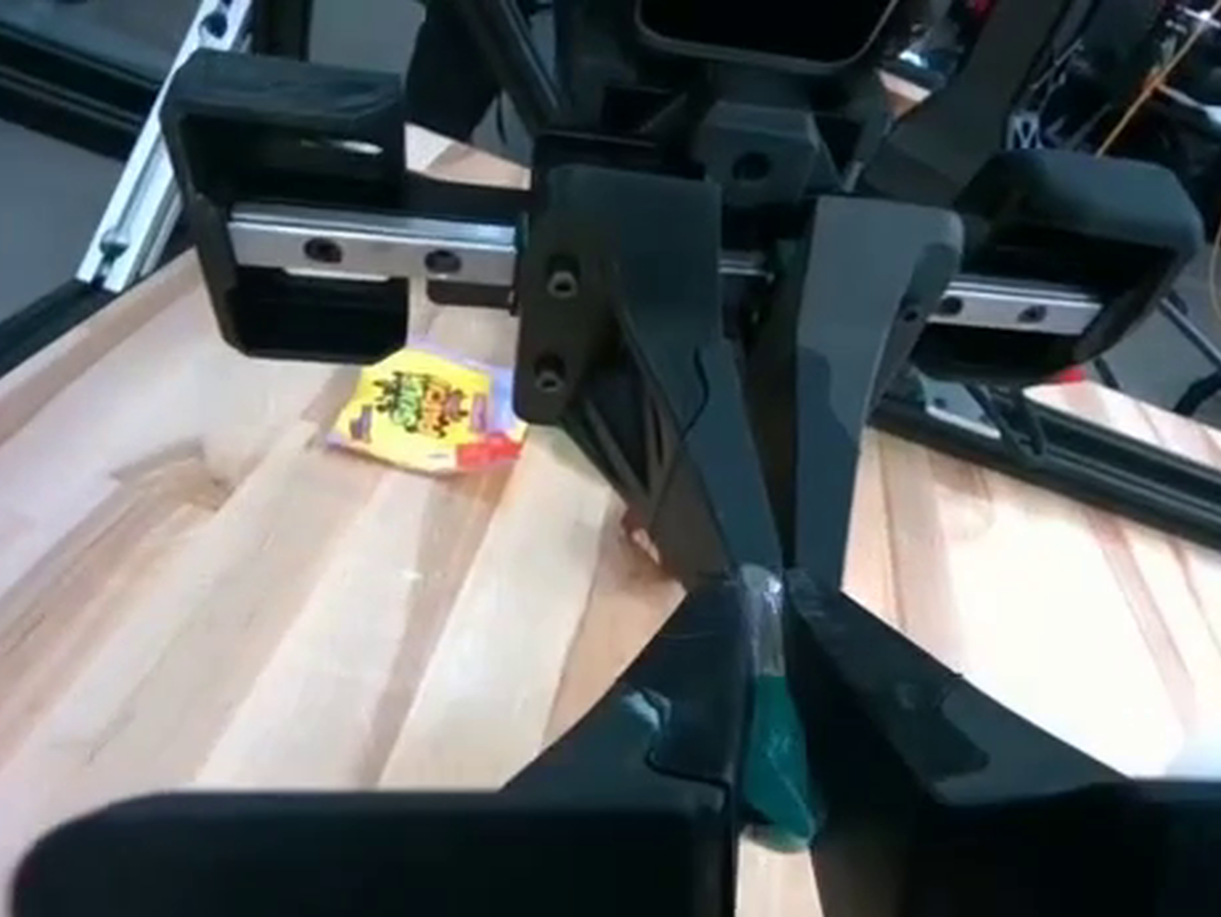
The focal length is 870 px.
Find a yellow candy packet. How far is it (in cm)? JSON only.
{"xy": [426, 418], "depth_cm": 37.8}
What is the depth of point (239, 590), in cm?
28.6
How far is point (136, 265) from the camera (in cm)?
38.6
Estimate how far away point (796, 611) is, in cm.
9.3
